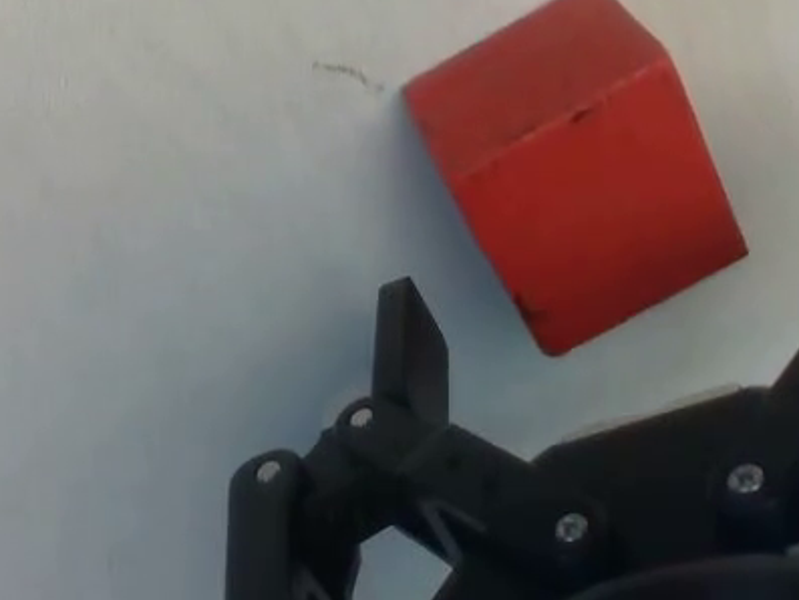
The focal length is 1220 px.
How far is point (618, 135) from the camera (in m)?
0.232
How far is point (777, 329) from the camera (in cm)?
32.9
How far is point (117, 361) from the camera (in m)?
0.290
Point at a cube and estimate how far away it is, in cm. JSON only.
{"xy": [570, 166], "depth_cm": 23.3}
